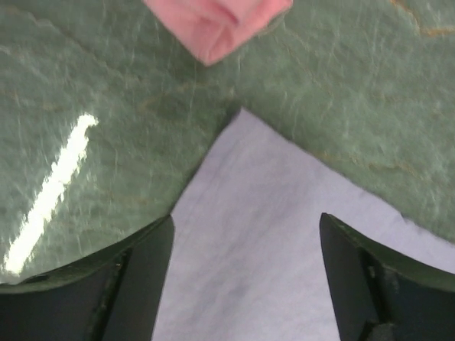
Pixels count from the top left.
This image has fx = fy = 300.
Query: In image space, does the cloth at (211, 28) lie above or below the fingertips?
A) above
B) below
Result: A) above
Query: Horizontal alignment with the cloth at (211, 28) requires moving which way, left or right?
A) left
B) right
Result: A) left
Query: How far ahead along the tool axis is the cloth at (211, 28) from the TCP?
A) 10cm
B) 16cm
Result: A) 10cm
